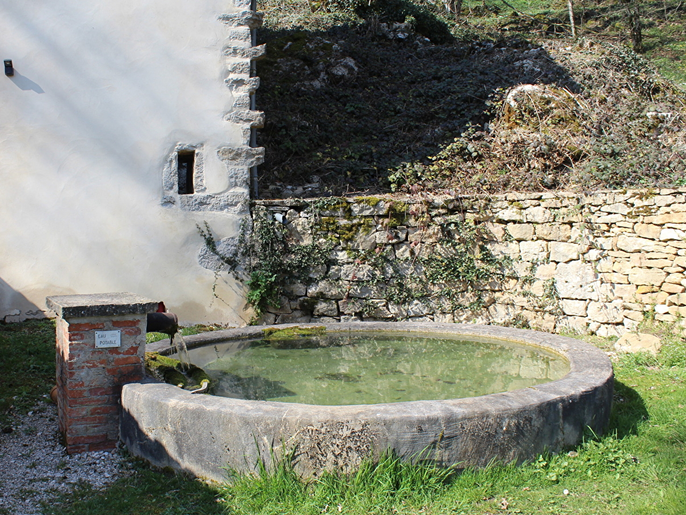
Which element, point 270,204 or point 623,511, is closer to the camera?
point 623,511

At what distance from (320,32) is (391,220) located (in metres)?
5.58

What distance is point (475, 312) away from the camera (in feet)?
21.8

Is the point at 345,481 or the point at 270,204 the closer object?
the point at 345,481

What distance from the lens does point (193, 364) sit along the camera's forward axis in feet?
12.5

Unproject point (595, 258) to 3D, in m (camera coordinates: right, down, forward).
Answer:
(2.49, 0.01, 6.02)

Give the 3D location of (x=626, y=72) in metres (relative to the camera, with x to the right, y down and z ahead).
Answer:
(4.27, -2.80, 9.24)

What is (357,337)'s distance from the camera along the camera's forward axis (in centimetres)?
477

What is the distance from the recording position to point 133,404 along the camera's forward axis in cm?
300

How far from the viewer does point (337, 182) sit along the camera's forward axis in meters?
7.68

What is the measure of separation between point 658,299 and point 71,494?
5.08 metres

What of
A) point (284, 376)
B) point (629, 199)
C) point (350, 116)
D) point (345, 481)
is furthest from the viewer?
point (350, 116)

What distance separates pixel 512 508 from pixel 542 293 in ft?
13.4

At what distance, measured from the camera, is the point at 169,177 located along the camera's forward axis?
6.32 meters

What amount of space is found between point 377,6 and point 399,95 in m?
2.82

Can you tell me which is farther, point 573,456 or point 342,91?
point 342,91

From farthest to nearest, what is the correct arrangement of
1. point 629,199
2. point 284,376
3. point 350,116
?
point 350,116 → point 629,199 → point 284,376

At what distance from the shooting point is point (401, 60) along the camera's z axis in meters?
10.6

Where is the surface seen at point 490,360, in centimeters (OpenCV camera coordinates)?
(100, 70, 411)

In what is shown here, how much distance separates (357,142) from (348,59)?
91.3 inches

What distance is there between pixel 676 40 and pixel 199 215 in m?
12.5

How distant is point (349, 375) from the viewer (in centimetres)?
371

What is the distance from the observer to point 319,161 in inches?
313
